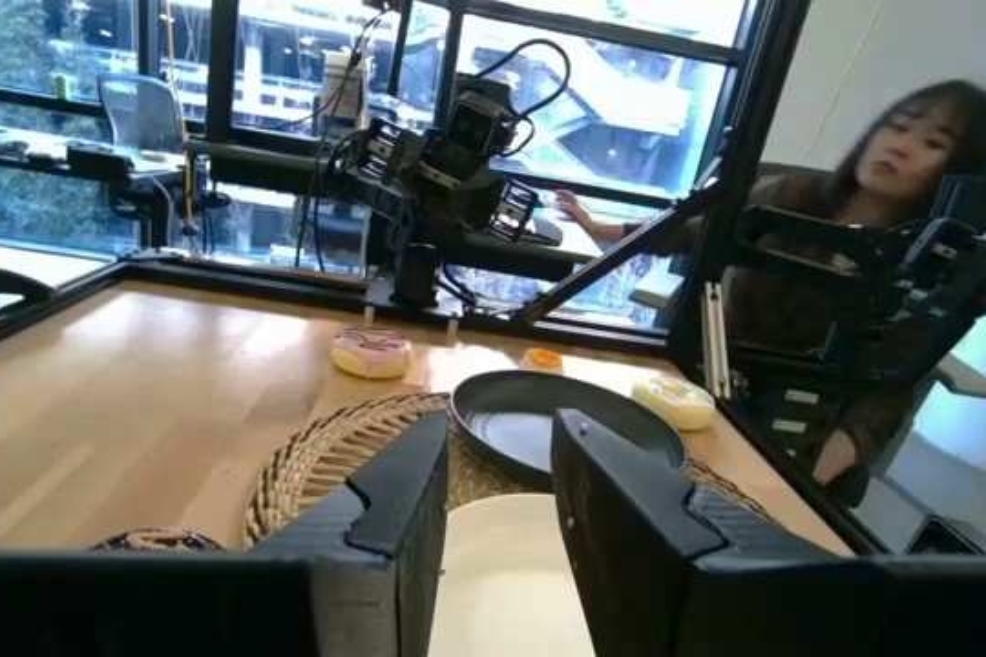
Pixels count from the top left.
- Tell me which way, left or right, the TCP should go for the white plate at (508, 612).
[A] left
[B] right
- B
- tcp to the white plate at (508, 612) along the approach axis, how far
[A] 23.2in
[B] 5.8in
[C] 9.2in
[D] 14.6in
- B
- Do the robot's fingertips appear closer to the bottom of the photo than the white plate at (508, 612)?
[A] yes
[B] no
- B
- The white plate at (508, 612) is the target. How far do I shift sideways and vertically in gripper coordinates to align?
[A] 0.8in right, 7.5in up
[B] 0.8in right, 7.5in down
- B
